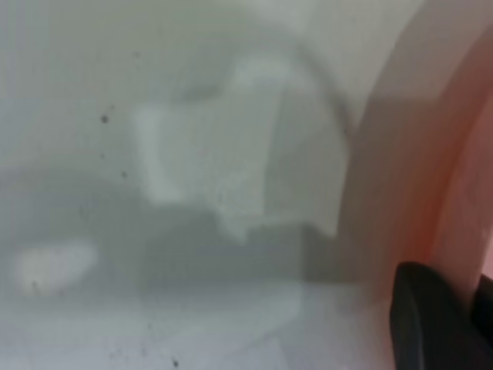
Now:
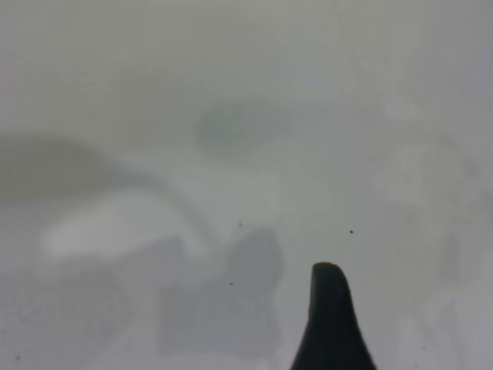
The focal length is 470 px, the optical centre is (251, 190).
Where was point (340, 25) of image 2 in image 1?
out of view
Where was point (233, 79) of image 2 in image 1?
out of view
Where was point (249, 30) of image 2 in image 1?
out of view
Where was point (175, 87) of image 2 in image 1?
out of view
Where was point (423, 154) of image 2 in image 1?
out of view
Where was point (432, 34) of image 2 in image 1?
out of view
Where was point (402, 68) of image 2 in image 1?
out of view
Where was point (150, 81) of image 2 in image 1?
out of view
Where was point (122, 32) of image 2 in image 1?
out of view
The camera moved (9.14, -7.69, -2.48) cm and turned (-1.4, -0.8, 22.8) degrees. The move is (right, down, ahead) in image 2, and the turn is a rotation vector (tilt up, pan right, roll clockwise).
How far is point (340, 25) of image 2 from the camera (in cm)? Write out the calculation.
Match in image 1: out of view, so can't triangulate
Depth ≈ 22.6 cm
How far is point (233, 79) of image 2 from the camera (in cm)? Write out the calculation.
Match in image 1: out of view, so can't triangulate
Depth ≈ 19.6 cm
